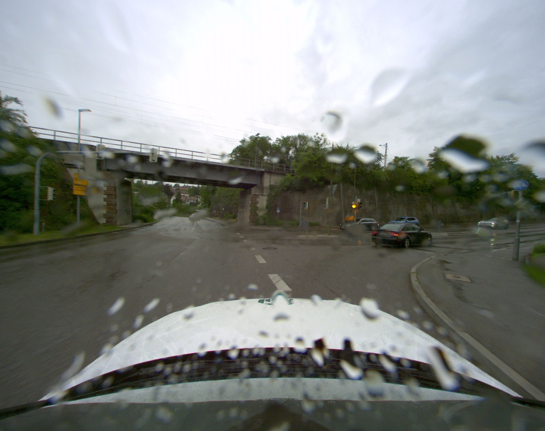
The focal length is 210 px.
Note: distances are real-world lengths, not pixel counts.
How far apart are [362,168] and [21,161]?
3316 cm

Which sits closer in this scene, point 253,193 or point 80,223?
point 80,223

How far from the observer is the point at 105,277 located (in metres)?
5.45

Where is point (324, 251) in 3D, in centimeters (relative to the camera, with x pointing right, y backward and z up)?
(240, -992, -166)

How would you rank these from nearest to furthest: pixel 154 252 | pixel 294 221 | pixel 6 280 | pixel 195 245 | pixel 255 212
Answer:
pixel 6 280
pixel 154 252
pixel 195 245
pixel 294 221
pixel 255 212

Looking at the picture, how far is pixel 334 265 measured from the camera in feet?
23.5

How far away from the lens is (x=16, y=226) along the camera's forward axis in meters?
14.1

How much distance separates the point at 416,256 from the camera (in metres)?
9.14

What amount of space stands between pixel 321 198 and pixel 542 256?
22884 mm

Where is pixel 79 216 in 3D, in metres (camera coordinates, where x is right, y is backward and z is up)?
(-19.21, -21.33, -0.13)

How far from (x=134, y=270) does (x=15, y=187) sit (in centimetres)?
1683

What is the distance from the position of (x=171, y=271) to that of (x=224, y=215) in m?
45.4

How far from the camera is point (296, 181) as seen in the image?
102 feet

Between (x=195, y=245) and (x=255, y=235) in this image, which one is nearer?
(x=195, y=245)

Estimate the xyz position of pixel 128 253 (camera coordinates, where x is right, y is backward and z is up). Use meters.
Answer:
(-6.21, -9.25, -1.61)

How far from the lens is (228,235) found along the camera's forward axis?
18.1 m

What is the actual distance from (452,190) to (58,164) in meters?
55.8

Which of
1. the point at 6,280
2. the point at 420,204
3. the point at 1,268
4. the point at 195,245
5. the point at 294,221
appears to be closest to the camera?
the point at 6,280

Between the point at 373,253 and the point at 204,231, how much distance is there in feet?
55.6

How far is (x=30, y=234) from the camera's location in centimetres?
1491

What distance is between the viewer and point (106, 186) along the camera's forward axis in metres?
24.6

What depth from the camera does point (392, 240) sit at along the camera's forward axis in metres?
11.2

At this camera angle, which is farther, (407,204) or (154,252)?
(407,204)
